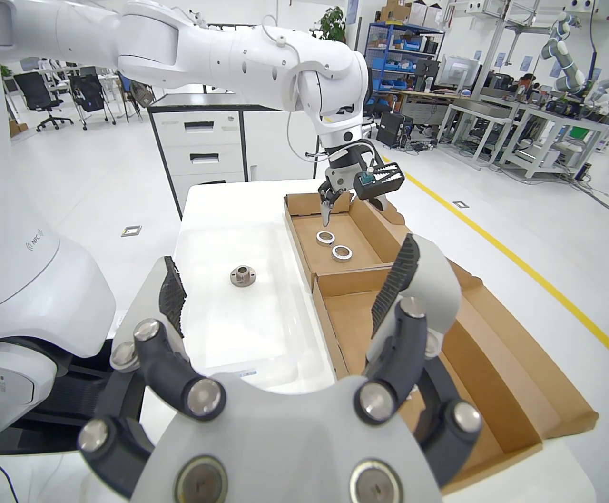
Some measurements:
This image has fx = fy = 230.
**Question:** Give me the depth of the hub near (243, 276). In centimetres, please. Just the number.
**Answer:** 48.7

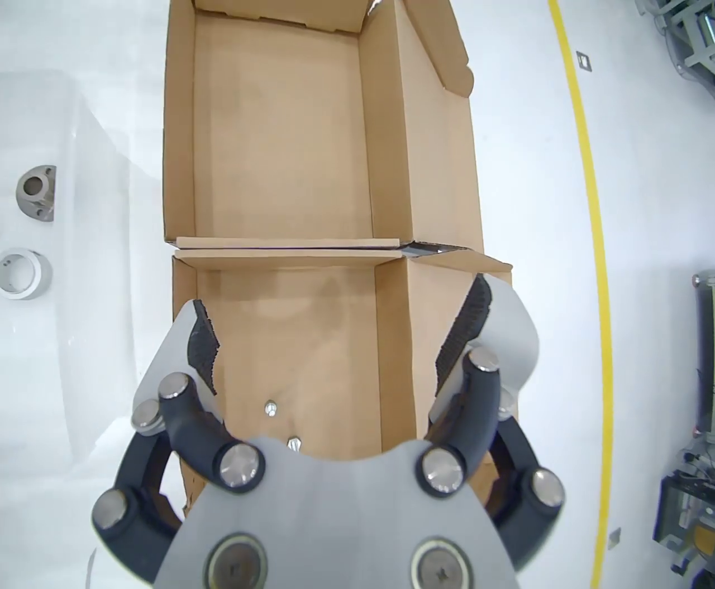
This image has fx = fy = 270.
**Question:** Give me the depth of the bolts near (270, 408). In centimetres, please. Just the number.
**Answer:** 29.2

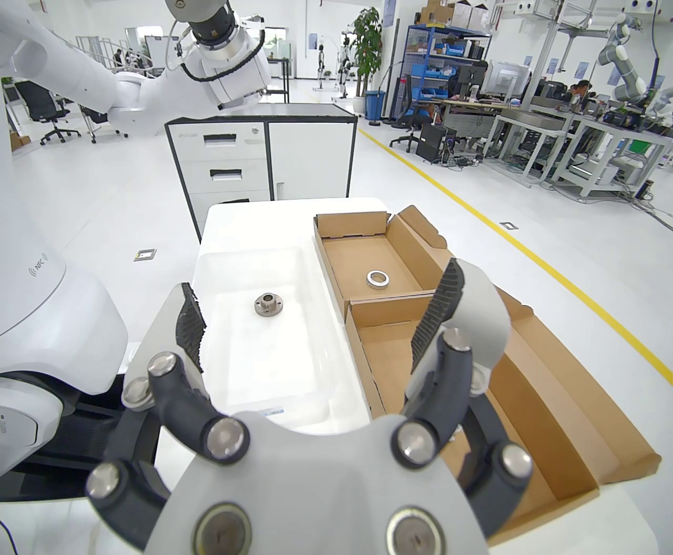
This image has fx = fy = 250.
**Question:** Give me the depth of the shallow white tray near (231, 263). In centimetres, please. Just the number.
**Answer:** 51.0

